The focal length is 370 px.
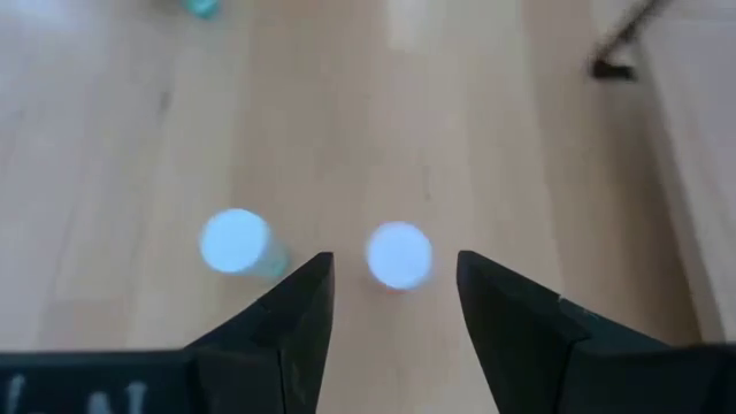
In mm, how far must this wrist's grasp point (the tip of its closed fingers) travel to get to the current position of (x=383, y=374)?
107

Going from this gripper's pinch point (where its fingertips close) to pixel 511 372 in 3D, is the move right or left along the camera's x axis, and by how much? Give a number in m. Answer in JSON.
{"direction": "right", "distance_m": 0.021}

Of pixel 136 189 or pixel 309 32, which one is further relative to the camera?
pixel 309 32

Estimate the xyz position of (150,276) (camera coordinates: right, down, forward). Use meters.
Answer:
(-0.121, 0.040, 0.205)

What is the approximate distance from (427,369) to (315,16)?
0.767ft

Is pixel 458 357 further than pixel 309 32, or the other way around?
pixel 309 32

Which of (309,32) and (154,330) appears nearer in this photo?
(154,330)

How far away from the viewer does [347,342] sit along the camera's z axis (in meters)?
0.195

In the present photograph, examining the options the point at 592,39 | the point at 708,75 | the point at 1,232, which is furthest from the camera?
the point at 592,39

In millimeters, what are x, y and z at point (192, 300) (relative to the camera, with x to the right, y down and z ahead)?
(-95, 52, 202)

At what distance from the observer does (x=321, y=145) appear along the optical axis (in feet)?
0.748

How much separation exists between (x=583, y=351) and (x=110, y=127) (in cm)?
27.2

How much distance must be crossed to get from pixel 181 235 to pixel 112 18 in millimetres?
169

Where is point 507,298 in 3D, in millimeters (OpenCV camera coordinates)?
(30, 20, 79)

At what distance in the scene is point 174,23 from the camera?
255 millimetres

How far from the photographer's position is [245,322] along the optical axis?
2.53 inches

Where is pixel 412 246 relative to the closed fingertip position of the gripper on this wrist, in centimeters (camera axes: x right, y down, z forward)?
(0.7, -0.2, 3.9)

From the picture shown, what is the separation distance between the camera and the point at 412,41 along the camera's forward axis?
0.249 m

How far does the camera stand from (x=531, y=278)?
0.670 feet

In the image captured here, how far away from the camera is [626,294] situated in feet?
0.660

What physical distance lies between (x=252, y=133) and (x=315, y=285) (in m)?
0.173

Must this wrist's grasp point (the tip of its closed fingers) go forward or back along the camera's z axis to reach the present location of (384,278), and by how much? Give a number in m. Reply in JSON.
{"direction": "forward", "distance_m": 0.036}

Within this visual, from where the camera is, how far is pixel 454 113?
9.21 inches

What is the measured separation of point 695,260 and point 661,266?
39 millimetres

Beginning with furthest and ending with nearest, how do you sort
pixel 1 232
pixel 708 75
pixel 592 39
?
1. pixel 592 39
2. pixel 1 232
3. pixel 708 75

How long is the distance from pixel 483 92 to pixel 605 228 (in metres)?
0.109

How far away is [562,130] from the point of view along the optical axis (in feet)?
0.755
